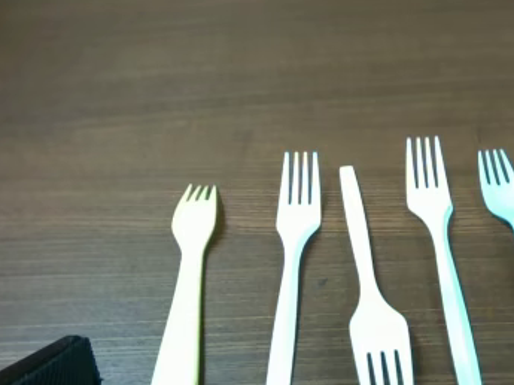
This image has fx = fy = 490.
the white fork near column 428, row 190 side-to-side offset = 6.3 centimeters to the right.
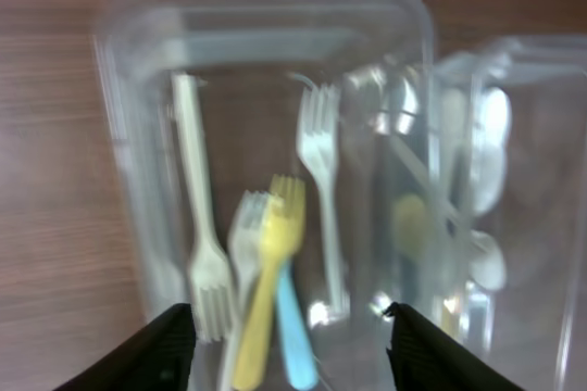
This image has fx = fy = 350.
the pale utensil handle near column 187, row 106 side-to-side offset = 6.7 centimeters to the left.
